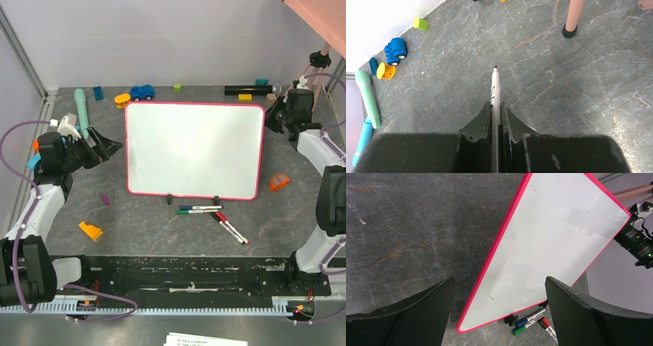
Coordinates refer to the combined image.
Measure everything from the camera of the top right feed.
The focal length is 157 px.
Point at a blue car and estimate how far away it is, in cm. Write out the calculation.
Pixel: (394, 50)
Opposite edges: (393, 38), (398, 64)
Size in pixels = √((398 - 393)² + (64 - 38)²) = 26 px
Actual size ≈ 8.0 cm
Depth = focal length × actual size / size in pixels = 157 × 8.0 / 26 = 48.3 cm
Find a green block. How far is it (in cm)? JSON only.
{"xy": [420, 24], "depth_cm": 40.5}
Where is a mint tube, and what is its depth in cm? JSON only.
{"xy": [368, 97], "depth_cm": 57.4}
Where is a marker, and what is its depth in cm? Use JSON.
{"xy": [494, 90], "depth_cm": 15.2}
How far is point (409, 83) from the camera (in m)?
0.47
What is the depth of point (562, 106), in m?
0.24
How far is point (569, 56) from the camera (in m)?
0.24
